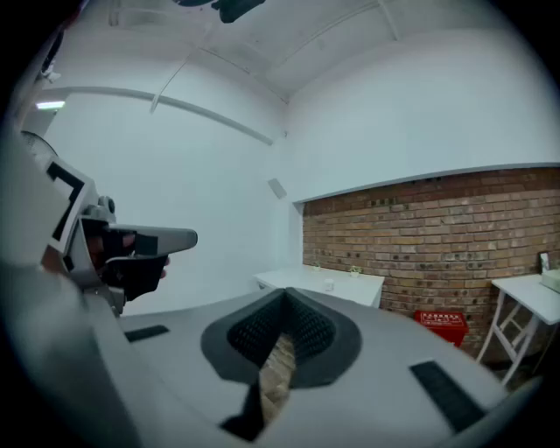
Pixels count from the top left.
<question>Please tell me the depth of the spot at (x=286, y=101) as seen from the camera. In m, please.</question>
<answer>That's 1.631 metres.</answer>
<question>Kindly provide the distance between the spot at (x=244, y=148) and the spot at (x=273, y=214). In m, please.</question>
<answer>Roughly 0.757 metres.</answer>
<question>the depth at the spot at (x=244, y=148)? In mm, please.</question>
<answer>Depth: 1225 millimetres.</answer>
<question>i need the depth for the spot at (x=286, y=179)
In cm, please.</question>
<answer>It's roughly 139.8 centimetres from the lens.</answer>
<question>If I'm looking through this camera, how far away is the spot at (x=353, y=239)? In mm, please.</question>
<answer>It's 1016 millimetres away.</answer>
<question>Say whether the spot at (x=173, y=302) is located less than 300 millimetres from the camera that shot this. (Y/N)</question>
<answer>N</answer>
